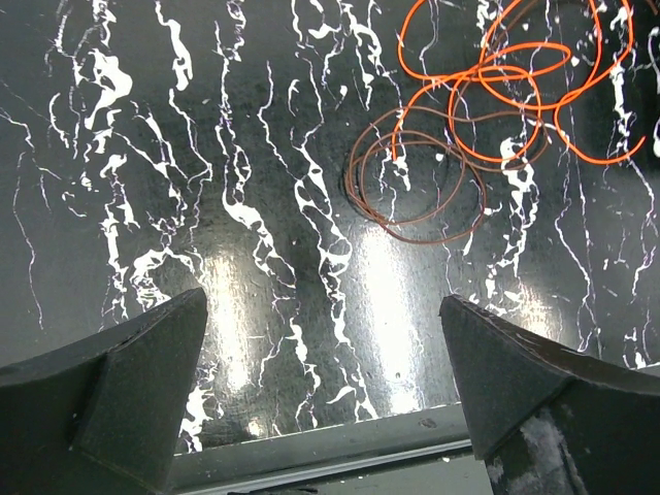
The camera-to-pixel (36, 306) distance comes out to 30 cm.
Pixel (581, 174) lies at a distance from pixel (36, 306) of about 44 cm.
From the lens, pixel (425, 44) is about 31 cm away.
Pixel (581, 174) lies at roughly 32 cm from the camera.
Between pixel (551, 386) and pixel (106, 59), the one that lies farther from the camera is pixel (106, 59).
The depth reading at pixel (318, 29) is 31 cm.
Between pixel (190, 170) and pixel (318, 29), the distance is 15 cm.
